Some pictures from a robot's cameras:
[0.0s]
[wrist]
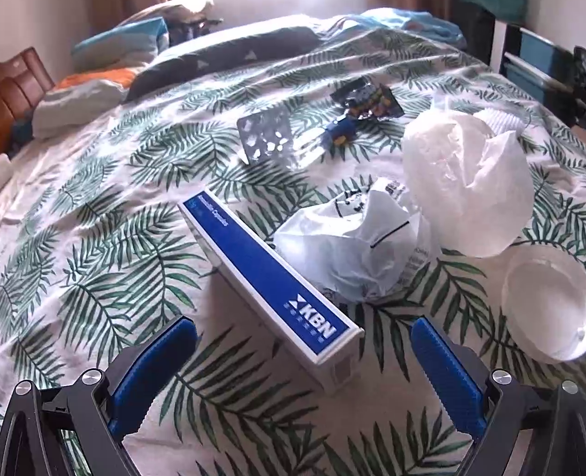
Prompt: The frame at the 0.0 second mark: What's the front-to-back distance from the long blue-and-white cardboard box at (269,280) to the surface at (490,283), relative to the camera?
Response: 4.4 cm

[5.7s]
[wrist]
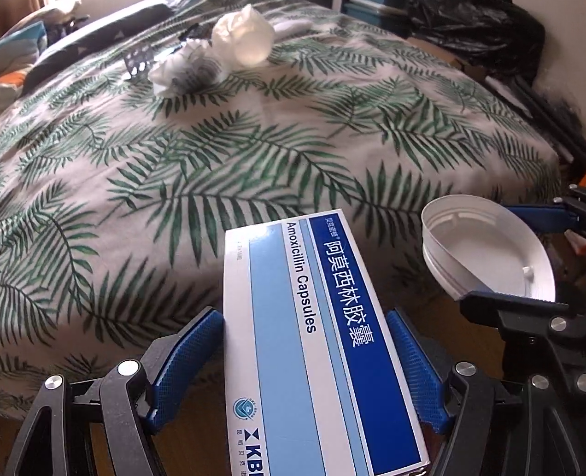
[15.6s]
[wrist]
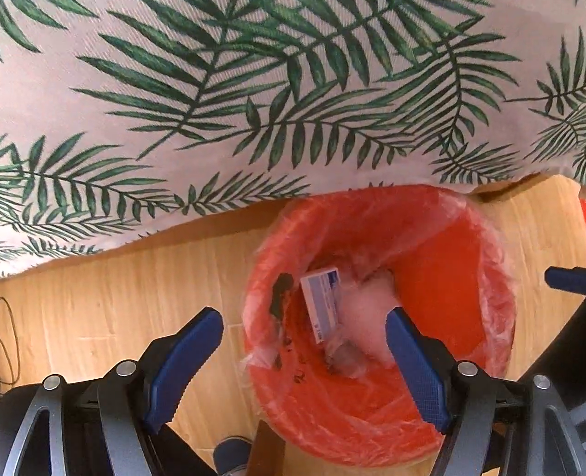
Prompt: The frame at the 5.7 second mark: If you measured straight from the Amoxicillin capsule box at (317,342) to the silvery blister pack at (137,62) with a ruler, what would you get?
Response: 50.6 cm

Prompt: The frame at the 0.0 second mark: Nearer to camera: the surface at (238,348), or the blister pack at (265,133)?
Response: the surface at (238,348)

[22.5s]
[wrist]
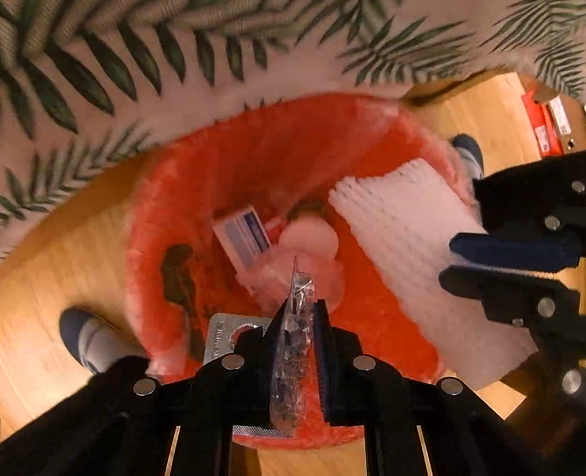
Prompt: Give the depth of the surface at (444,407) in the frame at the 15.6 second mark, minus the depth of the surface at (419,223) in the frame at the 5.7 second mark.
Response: -14.4 cm

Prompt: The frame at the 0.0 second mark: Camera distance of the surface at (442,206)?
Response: 15.9 cm

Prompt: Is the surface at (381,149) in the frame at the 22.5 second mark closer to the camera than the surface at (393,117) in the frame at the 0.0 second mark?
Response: yes

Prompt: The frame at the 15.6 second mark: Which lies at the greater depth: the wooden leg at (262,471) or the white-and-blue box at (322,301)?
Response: the white-and-blue box

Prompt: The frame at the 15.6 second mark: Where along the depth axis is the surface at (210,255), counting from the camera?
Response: 54.0 cm

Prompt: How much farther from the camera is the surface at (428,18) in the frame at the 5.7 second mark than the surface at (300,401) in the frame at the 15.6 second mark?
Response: 66.0 cm

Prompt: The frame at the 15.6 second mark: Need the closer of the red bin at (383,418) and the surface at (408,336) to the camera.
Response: the surface at (408,336)

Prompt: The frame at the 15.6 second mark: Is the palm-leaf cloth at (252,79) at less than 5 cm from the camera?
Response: no

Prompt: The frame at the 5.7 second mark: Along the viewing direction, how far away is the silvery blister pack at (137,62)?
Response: 36.1 cm

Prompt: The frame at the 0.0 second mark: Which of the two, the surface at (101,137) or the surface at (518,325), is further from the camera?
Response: the surface at (101,137)

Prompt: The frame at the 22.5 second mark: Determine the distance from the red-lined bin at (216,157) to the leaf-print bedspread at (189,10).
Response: 14.9 cm

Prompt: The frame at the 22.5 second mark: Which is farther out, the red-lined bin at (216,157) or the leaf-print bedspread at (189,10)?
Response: the red-lined bin

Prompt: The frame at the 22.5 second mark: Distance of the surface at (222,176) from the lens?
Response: 24.9 cm

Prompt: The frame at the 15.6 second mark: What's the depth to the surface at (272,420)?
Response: 22.4 cm

